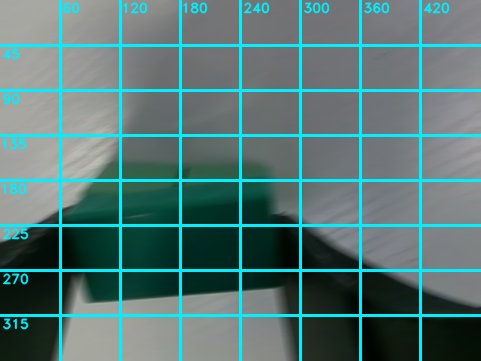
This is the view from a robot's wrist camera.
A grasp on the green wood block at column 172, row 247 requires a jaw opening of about 3.1 cm.
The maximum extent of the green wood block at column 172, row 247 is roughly 5.7 cm.
